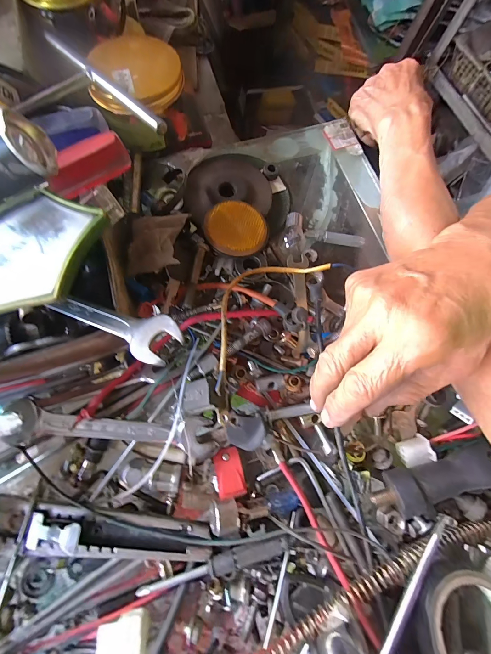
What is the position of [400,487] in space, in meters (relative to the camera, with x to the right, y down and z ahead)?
(0.103, 0.107, 0.205)

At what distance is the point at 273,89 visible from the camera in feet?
3.648

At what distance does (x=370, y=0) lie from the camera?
27.17 inches

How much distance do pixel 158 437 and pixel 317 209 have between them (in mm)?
248

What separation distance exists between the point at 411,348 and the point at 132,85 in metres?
0.289

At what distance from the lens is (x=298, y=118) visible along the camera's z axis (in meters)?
1.168

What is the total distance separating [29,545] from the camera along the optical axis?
0.595 feet

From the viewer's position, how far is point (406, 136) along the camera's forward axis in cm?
26.8

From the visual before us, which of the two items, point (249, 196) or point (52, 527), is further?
point (249, 196)

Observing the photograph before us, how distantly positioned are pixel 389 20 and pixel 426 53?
0.416 feet

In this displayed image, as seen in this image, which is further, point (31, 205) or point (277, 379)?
point (277, 379)

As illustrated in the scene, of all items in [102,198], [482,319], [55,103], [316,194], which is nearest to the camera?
[482,319]

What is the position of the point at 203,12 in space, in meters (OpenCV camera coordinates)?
(-0.199, -1.466, 1.209)

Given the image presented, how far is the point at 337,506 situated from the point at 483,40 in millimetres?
1010

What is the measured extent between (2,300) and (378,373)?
20.5cm

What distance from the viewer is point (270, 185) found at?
27.1 cm

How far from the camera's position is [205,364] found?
0.703ft

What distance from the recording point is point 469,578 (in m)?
0.182

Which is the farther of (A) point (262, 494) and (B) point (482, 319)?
(A) point (262, 494)

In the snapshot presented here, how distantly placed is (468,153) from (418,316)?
94.9 cm

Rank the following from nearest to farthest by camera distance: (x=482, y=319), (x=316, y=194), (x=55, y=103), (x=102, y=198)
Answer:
(x=482, y=319) < (x=102, y=198) < (x=55, y=103) < (x=316, y=194)

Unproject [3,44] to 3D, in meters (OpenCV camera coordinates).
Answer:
(-0.201, -0.235, 0.210)

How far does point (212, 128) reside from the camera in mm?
421
